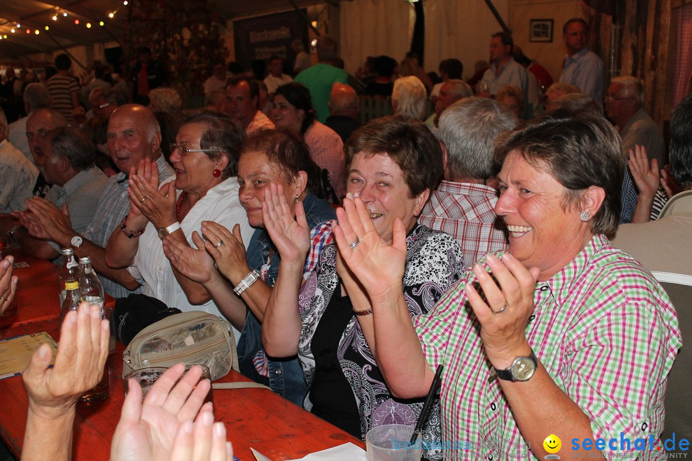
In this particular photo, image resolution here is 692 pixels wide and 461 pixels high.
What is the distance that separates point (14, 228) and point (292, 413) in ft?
9.24

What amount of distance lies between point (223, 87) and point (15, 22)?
11.1m

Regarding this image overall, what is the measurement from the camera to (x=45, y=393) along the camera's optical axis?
3.85ft

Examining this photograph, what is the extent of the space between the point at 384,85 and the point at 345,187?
6.33 m

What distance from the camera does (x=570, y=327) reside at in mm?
1455

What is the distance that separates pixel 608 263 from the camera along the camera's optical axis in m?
1.48

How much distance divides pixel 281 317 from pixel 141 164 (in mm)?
1203

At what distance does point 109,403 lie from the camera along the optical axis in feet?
6.07

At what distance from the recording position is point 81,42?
19922 millimetres

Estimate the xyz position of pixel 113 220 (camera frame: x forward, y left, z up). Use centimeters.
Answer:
(368, 142, 6)

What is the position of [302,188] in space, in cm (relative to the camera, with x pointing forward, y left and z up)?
(274, 20, 19)

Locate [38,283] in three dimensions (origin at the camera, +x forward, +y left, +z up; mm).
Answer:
(3186, 1629, -284)

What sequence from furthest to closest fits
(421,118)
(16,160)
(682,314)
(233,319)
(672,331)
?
(421,118), (16,160), (233,319), (682,314), (672,331)

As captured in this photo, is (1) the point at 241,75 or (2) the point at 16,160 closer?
(2) the point at 16,160

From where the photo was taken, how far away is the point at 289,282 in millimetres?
2125

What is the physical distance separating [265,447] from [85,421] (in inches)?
22.2

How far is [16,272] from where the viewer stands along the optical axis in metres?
3.40

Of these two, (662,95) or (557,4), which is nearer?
(662,95)

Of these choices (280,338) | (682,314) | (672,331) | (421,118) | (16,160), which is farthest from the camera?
(421,118)

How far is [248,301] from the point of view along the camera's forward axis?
2.44 metres

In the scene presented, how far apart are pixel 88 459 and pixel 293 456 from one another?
0.53 metres

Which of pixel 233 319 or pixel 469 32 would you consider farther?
pixel 469 32

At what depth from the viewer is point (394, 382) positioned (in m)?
1.73
